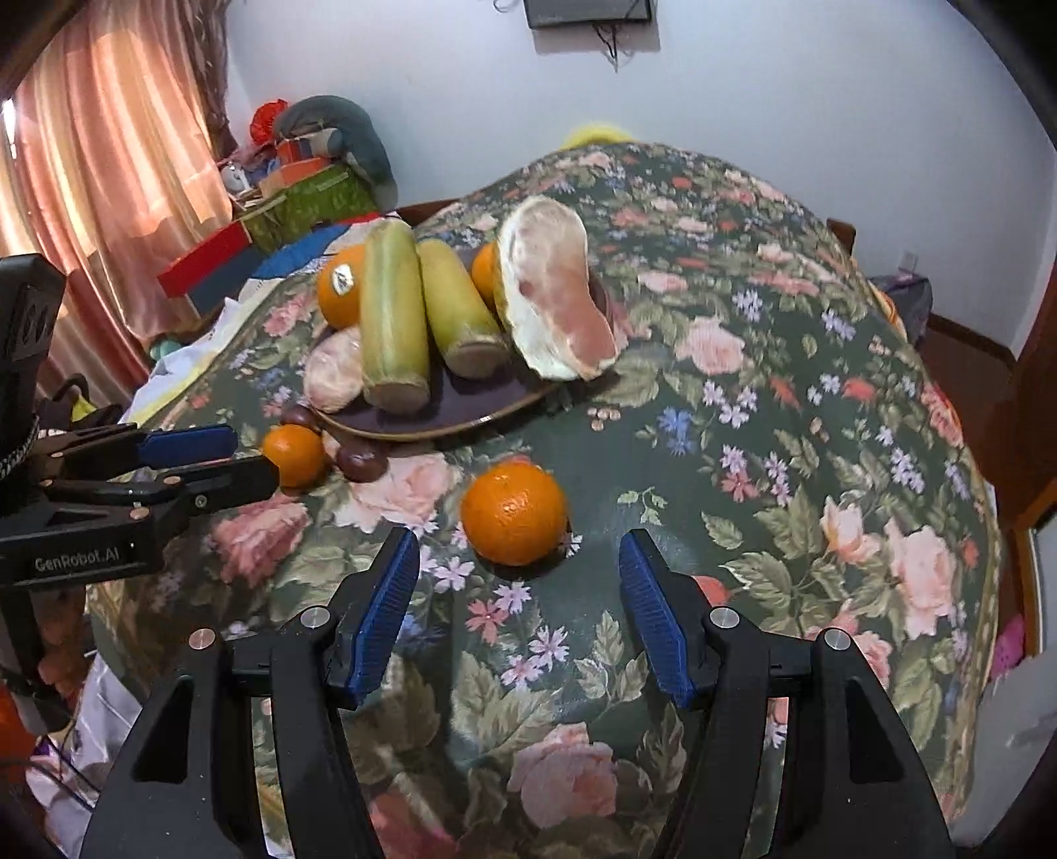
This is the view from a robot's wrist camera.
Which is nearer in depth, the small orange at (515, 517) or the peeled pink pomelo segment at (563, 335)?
It looks like the small orange is nearer.

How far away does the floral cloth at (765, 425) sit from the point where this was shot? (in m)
About 0.170 metres.

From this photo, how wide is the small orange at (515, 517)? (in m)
My estimate is 0.035 metres.

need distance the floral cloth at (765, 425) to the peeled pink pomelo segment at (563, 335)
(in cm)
Roughly 10.7 centimetres.

